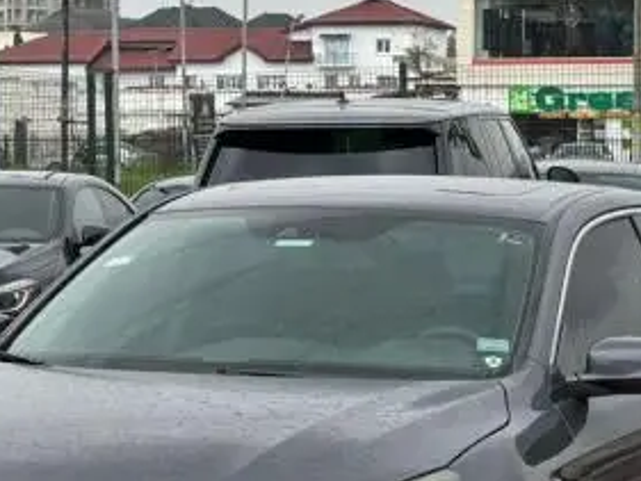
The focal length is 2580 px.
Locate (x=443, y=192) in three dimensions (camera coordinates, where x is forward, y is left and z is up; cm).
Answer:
(758, -36, 14)

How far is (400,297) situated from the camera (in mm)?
7030

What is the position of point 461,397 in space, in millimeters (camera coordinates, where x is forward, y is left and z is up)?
(6405, -351, -391)

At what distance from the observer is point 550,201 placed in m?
7.49

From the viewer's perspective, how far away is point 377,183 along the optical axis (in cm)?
779

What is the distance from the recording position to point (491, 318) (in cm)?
689

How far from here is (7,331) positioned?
738 centimetres

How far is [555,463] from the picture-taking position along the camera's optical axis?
20.9 feet

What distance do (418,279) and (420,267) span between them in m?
0.05

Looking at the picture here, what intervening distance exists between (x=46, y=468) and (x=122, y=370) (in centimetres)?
101

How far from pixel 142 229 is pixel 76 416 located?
154cm

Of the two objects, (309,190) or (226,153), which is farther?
(226,153)

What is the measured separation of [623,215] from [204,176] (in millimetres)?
6443

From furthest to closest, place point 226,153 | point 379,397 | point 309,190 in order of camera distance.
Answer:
point 226,153
point 309,190
point 379,397

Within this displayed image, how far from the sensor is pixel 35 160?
3329cm

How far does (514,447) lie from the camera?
6.24 m

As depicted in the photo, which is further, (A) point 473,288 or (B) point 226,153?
(B) point 226,153

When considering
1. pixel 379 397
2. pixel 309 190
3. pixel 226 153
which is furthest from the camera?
pixel 226 153

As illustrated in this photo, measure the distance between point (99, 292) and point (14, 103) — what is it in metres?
25.2

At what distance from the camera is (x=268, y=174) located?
551 inches

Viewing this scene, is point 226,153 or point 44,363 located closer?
point 44,363

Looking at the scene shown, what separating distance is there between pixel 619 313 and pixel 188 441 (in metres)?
1.78

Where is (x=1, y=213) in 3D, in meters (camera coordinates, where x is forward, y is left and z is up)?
(18.55, 2.31, 0.20)
